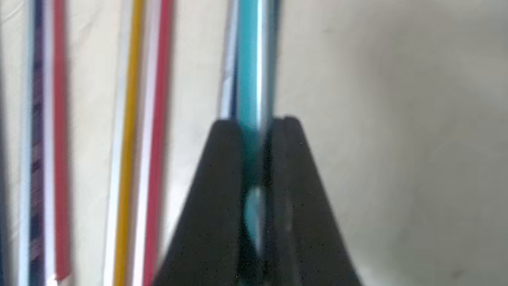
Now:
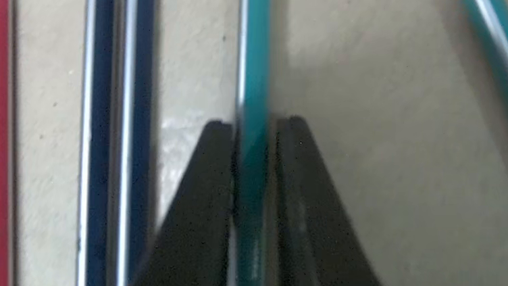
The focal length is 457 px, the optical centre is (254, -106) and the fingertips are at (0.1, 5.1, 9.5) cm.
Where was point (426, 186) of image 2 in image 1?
[473, 51]
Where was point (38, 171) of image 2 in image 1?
[189, 34]
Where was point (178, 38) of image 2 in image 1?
out of view
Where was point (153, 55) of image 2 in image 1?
out of view
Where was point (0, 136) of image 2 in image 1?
[165, 8]
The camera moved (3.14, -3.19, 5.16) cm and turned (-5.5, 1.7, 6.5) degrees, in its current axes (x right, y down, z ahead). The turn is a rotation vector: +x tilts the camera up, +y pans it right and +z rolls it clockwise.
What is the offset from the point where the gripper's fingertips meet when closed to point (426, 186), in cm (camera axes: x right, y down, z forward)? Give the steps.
Match in image 1: (473, 51)
Lens distortion: small
Without the rotation = (473, 51) rotated by (5.5, -1.7, -6.5) degrees = (465, -22)
Parallax in y = -22 - 186 = -208 px
Pixels from centre = -22 - (-106) = 84 px
Depth = (focal length · move down - pixels from centre · move ahead) / parallax = (457 · (-3.19) - 84 · 5.16) / (-208) = (-1457.83 - 433.44) / (-208) = -1891.27 / (-208) = 9.1 cm
Right of the camera ≈ 3.4 cm
Down from the camera ≈ 5.4 cm
From the fingertips = (right, down, depth) - fingertips = (3.4, 5.4, 9.1) - (0.1, 5.1, 9.5) = (3.3, 0.3, -0.4) cm
Between the fingers? maybe
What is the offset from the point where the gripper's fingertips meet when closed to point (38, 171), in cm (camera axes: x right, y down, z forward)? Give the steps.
Match in image 1: (189, 34)
Lens distortion: small
Without the rotation = (189, 34) rotated by (5.5, -1.7, -6.5) degrees = (190, -5)
Parallax in y = -5 - 171 = -176 px
Pixels from centre = -5 - (-106) = 101 px
Depth = (focal length · move down - pixels from centre · move ahead) / parallax = (457 · (-3.19) - 101 · 5.16) / (-176) = (-1457.83 - 521.16) / (-176) = -1978.99 / (-176) = 11.2 cm
Right of the camera ≈ -5.3 cm
Down from the camera ≈ 6.3 cm
From the fingertips = (right, down, depth) - fingertips = (-5.3, 6.3, 11.2) - (0.1, 5.1, 9.5) = (-5.4, 1.2, 1.7) cm
Between the fingers? no
